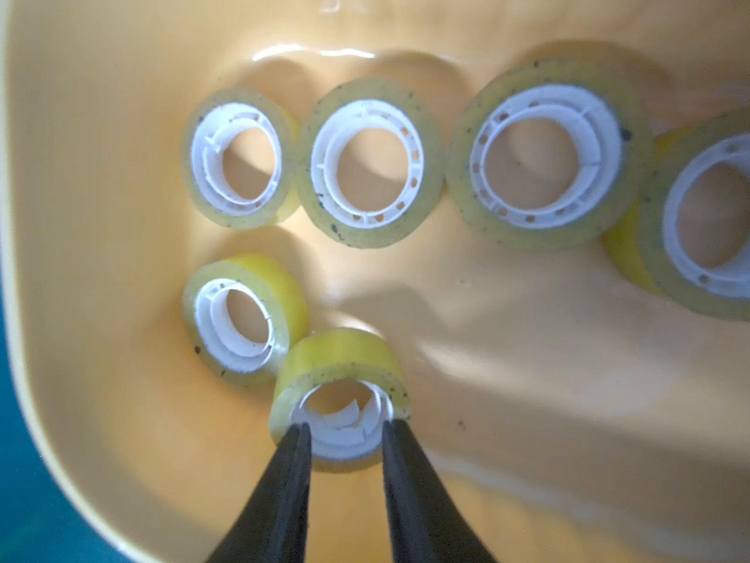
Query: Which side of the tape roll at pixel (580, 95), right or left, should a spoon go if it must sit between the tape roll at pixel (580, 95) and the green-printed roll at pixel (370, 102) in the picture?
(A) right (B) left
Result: B
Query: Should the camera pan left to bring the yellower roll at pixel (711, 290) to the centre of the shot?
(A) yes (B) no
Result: B
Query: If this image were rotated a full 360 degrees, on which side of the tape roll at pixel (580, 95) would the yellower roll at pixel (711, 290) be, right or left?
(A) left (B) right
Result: B
